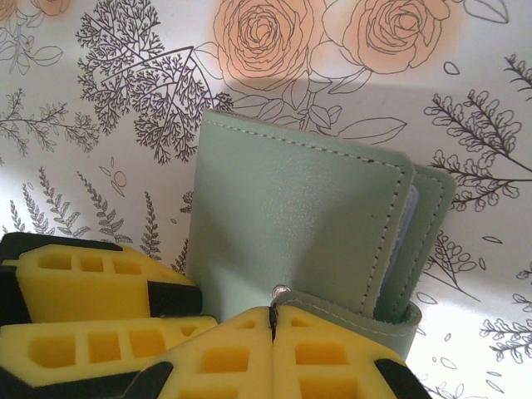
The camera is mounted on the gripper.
- What's the forward offset of the card holder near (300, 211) from the fingertips along the tool axis?
- That'd be 14 mm.
- What lateral and vertical jog brings the TCP onto the line toward the card holder?
- 8 mm to the right and 29 mm up.
